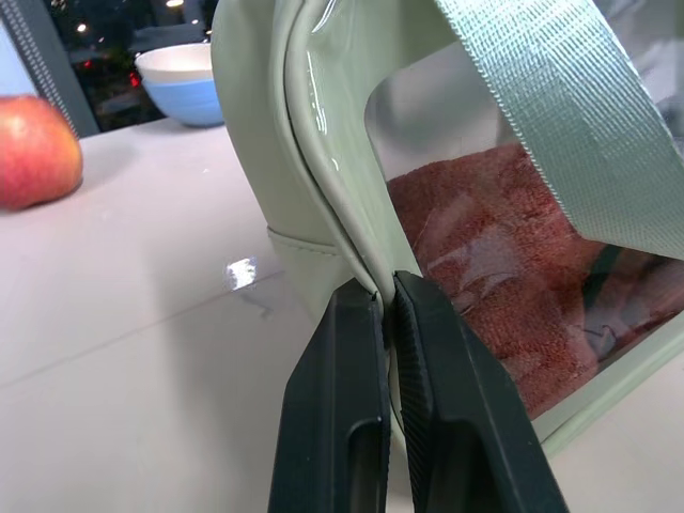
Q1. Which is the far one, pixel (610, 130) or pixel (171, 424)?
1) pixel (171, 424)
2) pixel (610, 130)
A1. 1)

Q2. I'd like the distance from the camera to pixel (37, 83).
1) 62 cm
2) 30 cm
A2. 1)

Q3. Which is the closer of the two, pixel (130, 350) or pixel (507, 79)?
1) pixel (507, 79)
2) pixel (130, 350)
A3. 1)

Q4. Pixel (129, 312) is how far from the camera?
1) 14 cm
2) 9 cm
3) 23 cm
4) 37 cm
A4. 3)

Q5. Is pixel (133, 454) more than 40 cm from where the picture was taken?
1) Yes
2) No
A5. 2)

